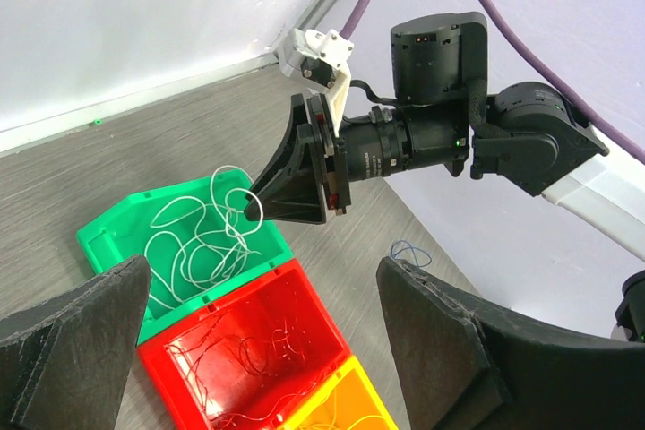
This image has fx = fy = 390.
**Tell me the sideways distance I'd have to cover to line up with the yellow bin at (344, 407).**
right: 7.9 cm

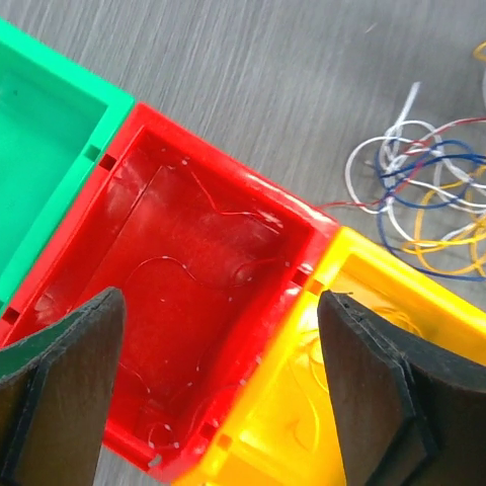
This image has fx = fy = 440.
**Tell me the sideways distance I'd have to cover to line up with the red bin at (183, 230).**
left: 3.1 cm

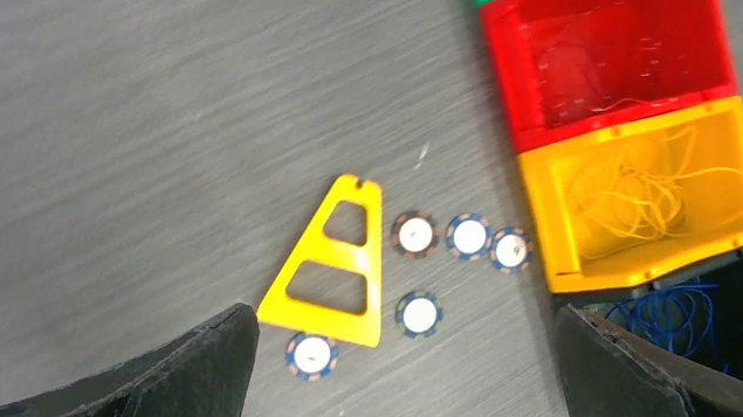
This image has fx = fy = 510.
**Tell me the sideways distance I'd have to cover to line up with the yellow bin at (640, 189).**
right: 20.9 cm

